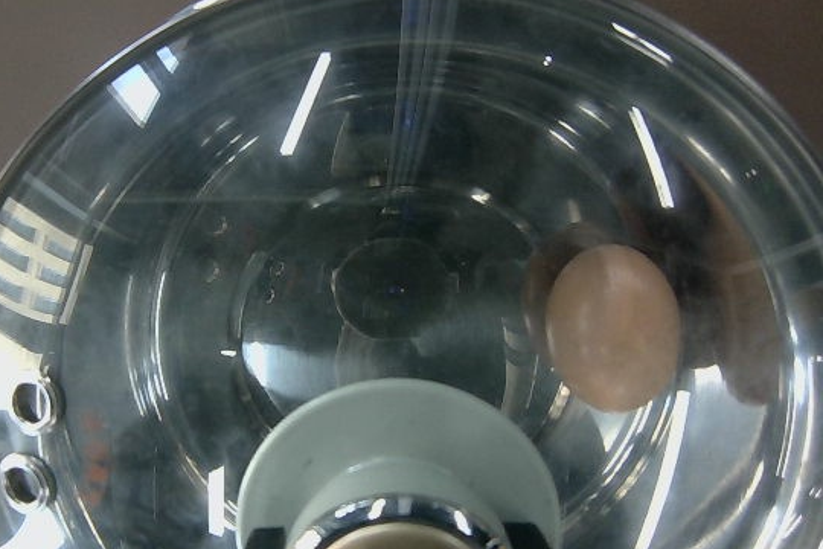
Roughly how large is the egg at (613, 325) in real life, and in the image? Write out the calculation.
Physical span ≈ 5.5 cm
Edge pixels: (613, 244), (613, 410)
Apparent span = 410 − 244 = 166 px
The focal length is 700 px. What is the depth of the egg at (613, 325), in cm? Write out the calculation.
Depth = focal length × physical span ÷ apparent span = 700 × 5.5 ÷ 166 = 23.2 cm
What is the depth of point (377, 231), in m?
0.269
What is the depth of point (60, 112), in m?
0.168
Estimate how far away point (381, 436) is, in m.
0.151
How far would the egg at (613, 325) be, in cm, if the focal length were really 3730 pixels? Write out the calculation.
Depth = focal length × physical span ÷ apparent span = 3730 × 5.5 ÷ 166 = 123.6 cm
